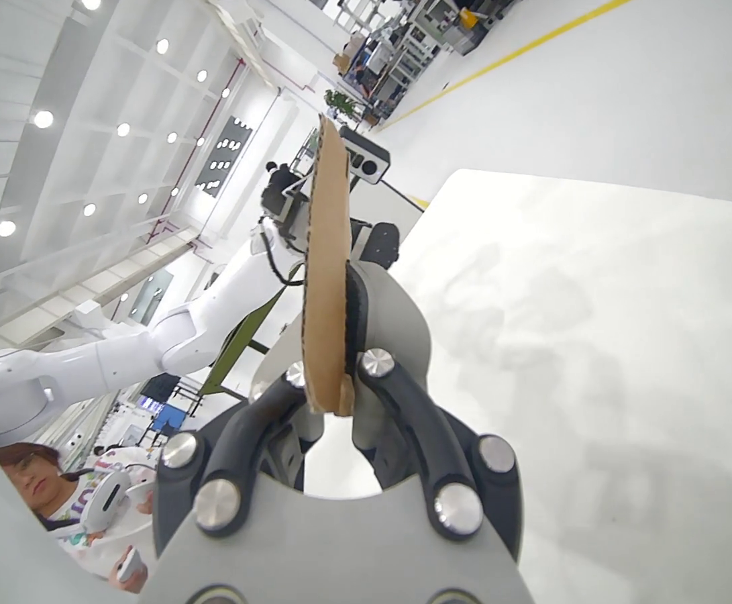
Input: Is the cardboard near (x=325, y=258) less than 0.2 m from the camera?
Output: Yes
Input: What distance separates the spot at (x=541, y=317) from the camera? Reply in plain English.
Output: The image puts the spot at (x=541, y=317) at a depth of 0.299 m.
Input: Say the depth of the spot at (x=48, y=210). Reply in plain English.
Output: The distance from the camera to the spot at (x=48, y=210) is 4.067 m.
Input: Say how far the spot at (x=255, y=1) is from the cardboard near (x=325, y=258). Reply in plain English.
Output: As the crow flies, the spot at (x=255, y=1) to the cardboard near (x=325, y=258) is 5.653 m.
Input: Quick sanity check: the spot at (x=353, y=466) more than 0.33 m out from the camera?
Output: Yes
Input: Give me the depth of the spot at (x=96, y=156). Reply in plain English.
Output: From the lens, the spot at (x=96, y=156) is about 4.268 m away.
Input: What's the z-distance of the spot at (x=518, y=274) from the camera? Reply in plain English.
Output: In camera coordinates, the spot at (x=518, y=274) has a depth of 0.351 m.
